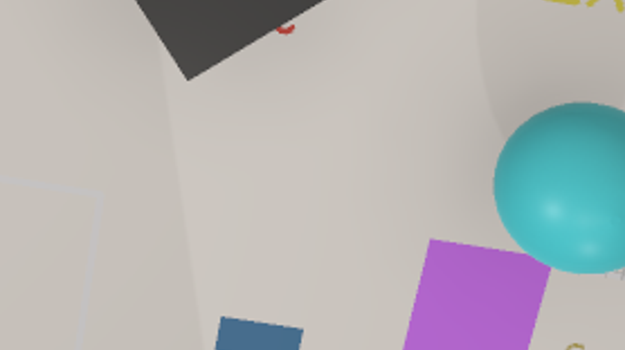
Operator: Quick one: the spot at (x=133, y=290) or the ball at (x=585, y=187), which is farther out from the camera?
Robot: the spot at (x=133, y=290)
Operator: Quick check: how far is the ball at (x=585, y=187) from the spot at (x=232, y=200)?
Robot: 9.2 cm
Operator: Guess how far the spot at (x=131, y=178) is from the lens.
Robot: 27.1 cm
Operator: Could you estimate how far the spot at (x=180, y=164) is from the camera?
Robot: 27.1 cm
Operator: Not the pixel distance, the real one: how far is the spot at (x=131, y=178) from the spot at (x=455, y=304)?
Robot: 9.8 cm
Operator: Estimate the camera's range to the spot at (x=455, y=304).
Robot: 29.3 cm
